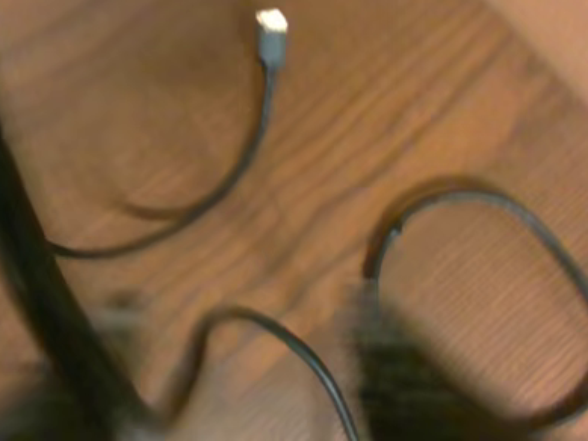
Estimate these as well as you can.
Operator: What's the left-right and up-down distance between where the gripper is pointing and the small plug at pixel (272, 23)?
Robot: The offset is 2.3 cm to the right and 2.6 cm up.
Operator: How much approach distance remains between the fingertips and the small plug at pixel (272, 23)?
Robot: Estimated 24.3 cm.
